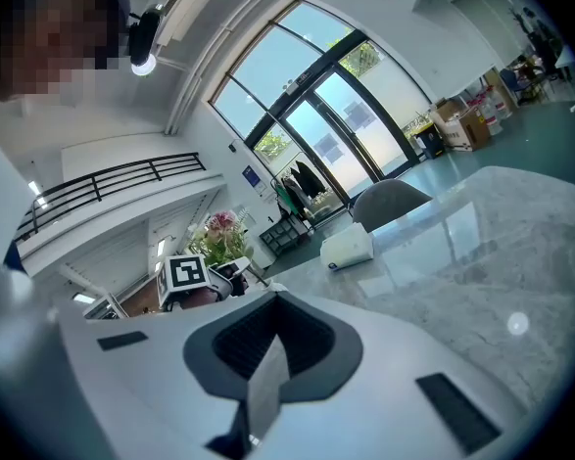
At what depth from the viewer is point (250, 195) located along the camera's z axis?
3489mm

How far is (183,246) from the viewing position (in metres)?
5.20

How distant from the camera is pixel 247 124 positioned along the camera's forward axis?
2979mm

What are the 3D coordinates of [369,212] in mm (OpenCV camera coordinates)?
(378, -75, 631)

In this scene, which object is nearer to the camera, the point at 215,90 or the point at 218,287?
the point at 218,287

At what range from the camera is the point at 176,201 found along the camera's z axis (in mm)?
2418

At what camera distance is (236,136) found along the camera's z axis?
3.04 meters

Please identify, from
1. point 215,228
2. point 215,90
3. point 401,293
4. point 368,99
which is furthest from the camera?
point 215,90

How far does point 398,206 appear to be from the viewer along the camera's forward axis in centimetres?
54.3

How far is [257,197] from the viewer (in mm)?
3441

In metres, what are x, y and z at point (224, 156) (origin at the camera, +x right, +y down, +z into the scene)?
(-1.557, -1.844, 3.237)

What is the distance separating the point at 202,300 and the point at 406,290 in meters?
0.35

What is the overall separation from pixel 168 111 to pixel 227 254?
18.772 ft

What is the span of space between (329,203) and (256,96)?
3.02 metres

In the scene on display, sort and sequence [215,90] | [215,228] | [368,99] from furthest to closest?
[215,90], [368,99], [215,228]

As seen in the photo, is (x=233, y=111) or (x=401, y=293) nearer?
(x=401, y=293)

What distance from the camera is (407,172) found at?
2.23m

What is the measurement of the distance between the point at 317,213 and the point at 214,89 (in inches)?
169.52

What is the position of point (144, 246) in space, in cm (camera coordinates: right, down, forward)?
(-380.7, 49.9, 296.6)

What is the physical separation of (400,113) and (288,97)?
86.35 inches

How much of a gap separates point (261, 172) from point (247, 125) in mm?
1288

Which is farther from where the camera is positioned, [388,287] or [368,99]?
[368,99]

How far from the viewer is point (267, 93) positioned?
8.125ft
